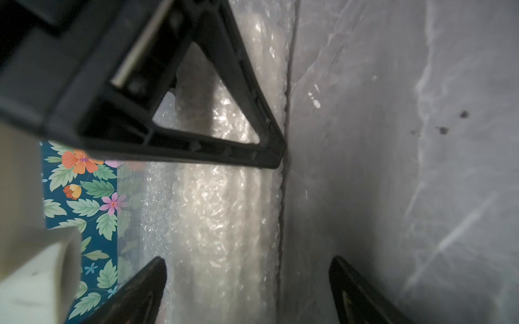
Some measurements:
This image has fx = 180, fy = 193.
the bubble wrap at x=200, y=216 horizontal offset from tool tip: Left: 1.1 inches.
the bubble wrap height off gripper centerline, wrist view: Up: 0.8 inches.
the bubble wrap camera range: 3.9 inches.
